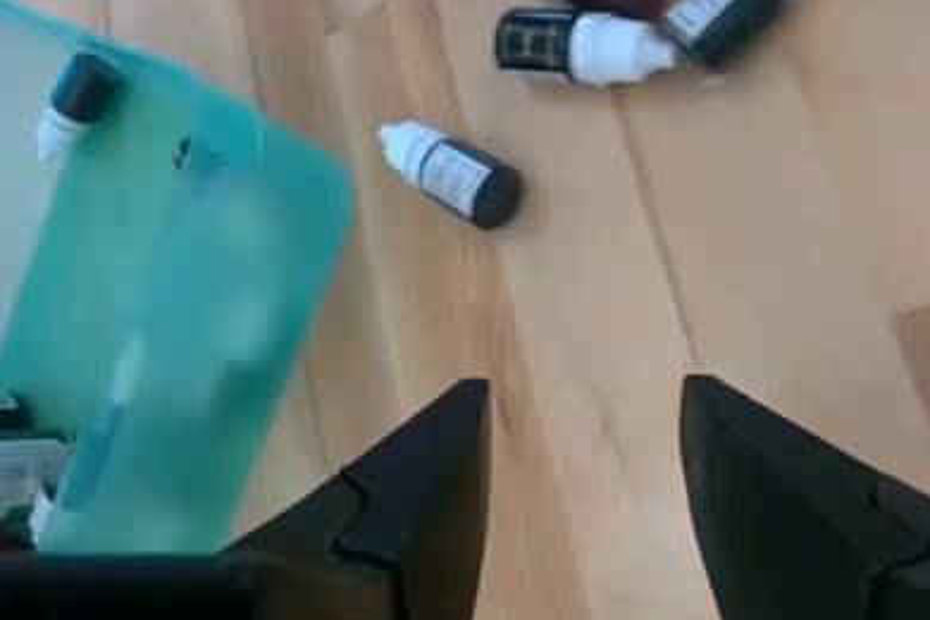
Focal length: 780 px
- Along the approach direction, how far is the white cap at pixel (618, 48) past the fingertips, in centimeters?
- ~10.1 cm
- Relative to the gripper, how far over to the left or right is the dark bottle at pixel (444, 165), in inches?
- 1.2 in to the left
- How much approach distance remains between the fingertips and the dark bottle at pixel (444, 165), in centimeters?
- ~10.9 cm
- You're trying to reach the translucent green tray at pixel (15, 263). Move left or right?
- Left
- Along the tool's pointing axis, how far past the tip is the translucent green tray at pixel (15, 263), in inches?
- ~8.7 in
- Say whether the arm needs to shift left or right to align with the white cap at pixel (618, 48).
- Right
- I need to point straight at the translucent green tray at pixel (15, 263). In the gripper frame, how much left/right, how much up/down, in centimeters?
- 23.2 cm to the left / 5.2 cm down
